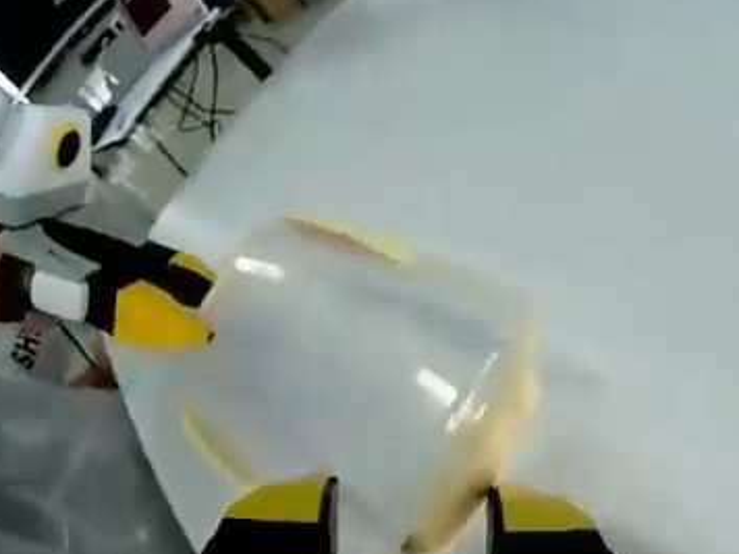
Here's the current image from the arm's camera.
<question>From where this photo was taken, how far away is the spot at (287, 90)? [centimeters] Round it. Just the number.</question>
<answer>59</answer>
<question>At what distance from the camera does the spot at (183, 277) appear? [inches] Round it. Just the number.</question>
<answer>10</answer>
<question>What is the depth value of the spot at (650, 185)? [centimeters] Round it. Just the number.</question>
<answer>20</answer>
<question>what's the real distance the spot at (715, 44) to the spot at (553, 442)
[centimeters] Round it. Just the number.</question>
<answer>29</answer>
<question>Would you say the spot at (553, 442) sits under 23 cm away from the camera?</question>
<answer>yes</answer>
